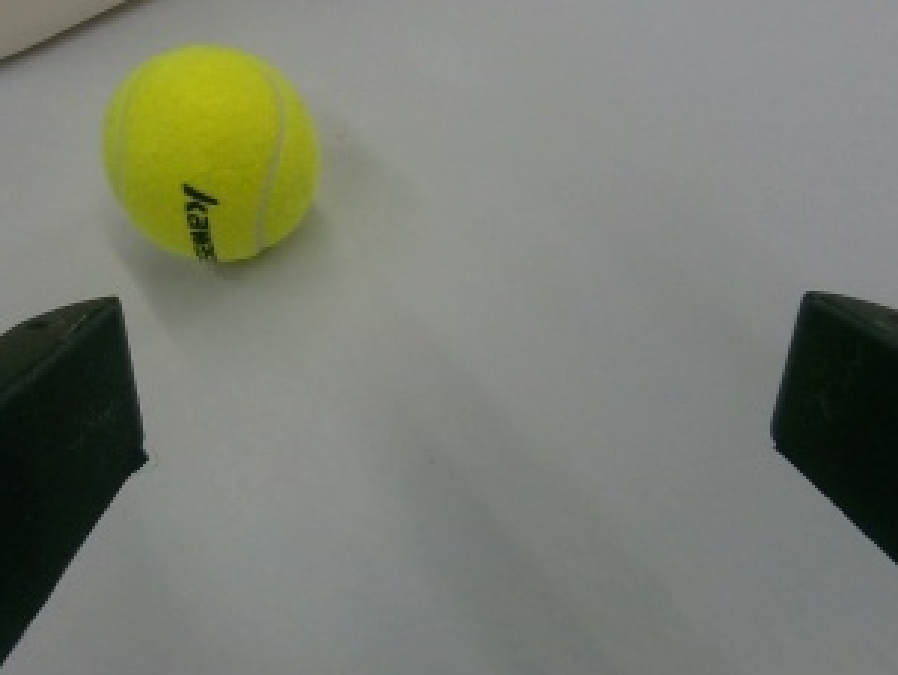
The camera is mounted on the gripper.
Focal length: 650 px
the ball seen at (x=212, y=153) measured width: 6.2 centimetres
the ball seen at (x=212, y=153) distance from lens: 17.7 centimetres
